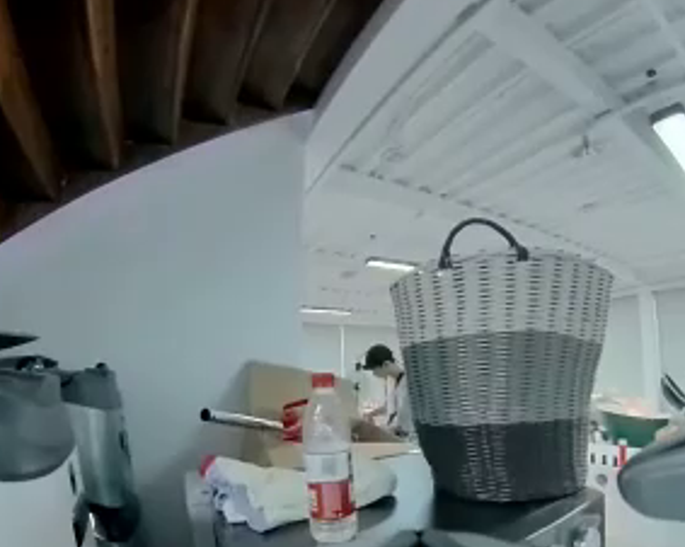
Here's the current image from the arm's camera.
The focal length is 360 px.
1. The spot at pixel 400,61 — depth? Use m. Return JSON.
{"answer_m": 1.52}
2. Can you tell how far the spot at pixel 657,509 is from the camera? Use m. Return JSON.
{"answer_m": 0.09}
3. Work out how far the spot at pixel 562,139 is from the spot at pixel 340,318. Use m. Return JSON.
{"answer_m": 3.71}
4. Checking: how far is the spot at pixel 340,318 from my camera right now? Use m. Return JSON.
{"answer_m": 5.18}
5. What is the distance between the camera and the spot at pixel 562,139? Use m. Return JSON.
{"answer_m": 2.15}
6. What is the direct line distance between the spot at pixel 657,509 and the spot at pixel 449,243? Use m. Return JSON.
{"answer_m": 0.51}
